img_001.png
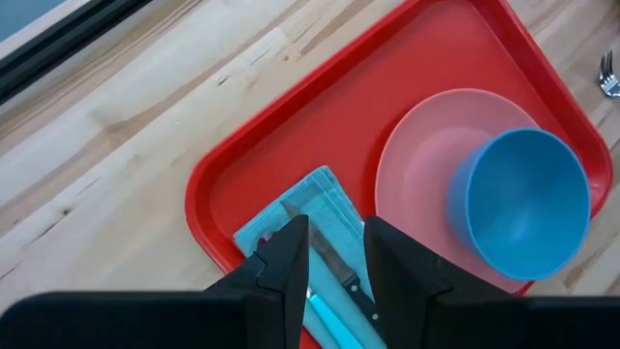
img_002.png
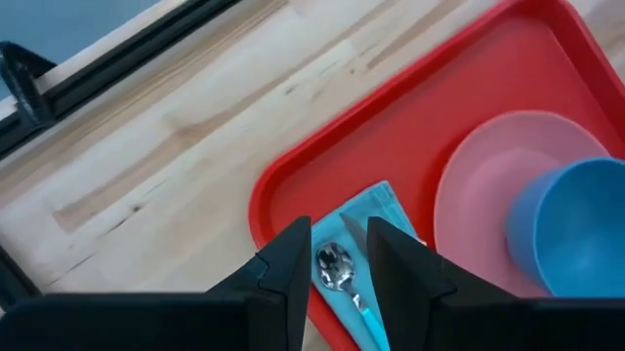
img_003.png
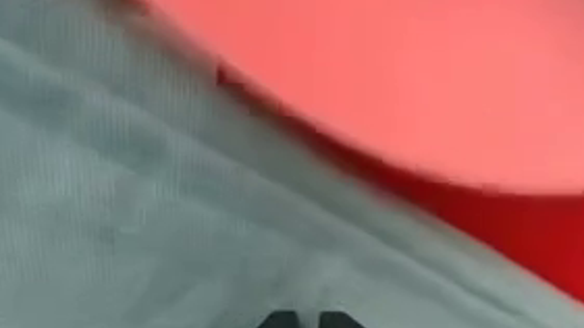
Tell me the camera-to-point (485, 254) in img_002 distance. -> about 359 millimeters
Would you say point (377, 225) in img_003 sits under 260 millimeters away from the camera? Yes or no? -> yes
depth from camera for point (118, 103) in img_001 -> about 310 millimeters
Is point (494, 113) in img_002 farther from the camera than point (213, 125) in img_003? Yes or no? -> yes
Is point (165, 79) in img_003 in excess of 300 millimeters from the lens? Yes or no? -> no
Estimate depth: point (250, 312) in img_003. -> about 117 millimeters
